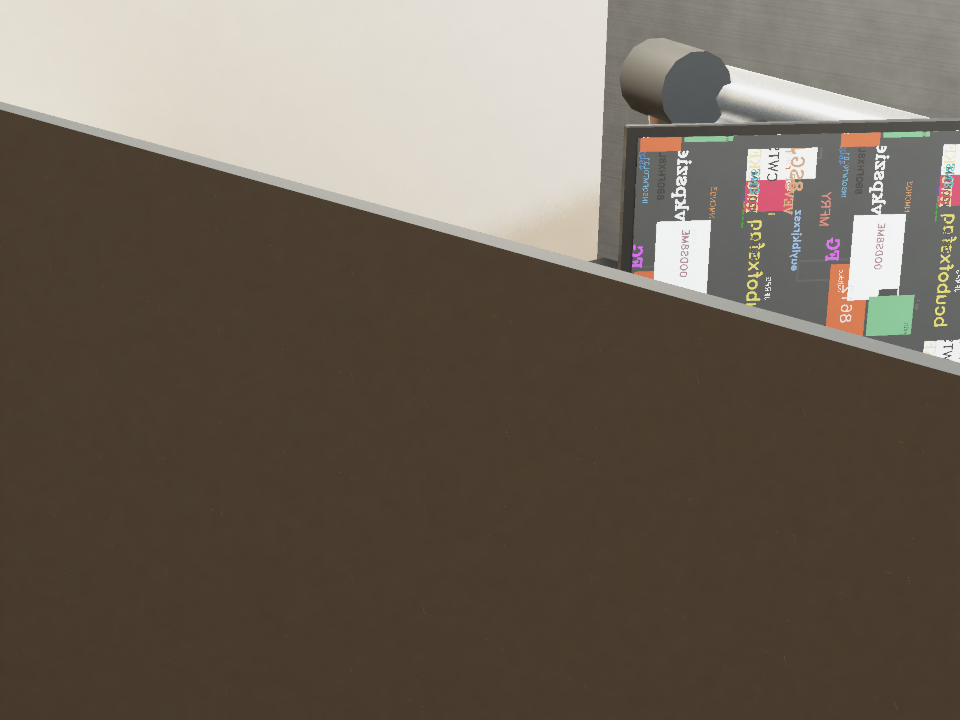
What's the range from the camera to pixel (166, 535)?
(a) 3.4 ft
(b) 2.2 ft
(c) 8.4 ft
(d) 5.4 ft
d
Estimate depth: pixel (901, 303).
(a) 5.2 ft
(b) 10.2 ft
a
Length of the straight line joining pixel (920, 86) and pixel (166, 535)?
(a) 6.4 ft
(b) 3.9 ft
b
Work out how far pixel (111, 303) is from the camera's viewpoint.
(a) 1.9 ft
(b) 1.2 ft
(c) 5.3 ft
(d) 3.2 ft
c
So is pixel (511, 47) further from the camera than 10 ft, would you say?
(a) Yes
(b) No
a
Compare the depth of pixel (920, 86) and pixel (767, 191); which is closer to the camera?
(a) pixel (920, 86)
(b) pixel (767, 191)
b
